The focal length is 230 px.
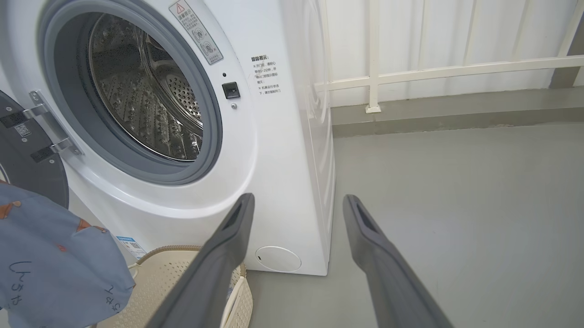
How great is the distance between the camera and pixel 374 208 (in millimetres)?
681

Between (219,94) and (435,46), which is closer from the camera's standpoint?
(219,94)

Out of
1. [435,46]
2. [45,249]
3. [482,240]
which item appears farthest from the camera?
[435,46]

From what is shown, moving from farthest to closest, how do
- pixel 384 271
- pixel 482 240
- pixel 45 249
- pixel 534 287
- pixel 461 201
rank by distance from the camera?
pixel 461 201, pixel 482 240, pixel 534 287, pixel 45 249, pixel 384 271

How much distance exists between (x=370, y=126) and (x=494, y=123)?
50.6cm

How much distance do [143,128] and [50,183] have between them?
9.04 inches

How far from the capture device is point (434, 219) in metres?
0.61

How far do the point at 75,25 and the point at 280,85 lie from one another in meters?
0.34

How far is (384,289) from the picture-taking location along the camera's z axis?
0.06m

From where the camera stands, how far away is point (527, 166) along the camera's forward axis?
0.69 m

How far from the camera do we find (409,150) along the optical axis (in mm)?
911

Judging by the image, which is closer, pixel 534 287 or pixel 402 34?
pixel 534 287

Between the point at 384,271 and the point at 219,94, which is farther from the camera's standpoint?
the point at 219,94

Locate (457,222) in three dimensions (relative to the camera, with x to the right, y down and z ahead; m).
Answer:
(0.440, 0.157, 0.582)

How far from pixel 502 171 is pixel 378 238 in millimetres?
904

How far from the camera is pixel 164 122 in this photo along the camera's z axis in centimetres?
64.2

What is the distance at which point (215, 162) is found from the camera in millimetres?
408

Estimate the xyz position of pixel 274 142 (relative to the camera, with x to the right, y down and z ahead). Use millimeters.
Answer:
(-23, -31, 333)

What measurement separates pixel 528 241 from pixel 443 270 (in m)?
0.23

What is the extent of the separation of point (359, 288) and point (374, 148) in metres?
0.62

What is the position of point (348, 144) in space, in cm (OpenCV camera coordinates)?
(26.9, -8.7, 103.6)

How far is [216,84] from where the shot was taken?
316mm

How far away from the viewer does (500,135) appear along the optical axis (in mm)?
869
